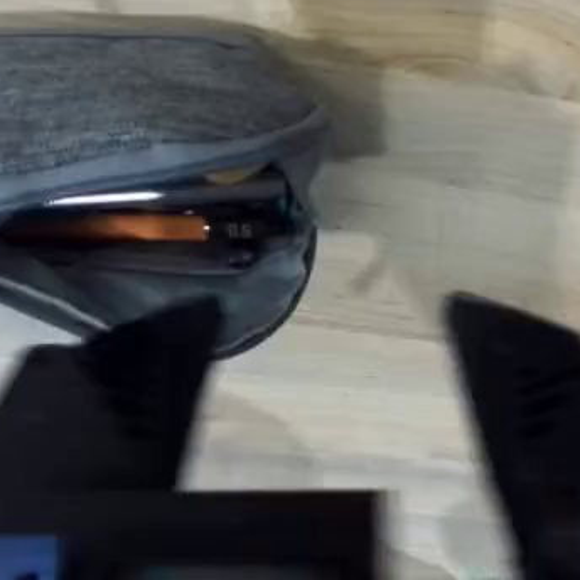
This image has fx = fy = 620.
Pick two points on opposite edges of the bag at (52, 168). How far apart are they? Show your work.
True size ≈ 9.9 cm
Opposite edges: (49, 323), (56, 35)
Size in the image = √((56 − 49)² + (323 − 35)²) = 288 px
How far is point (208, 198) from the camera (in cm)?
23.7
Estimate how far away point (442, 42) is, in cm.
24.3
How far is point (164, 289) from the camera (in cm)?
23.9
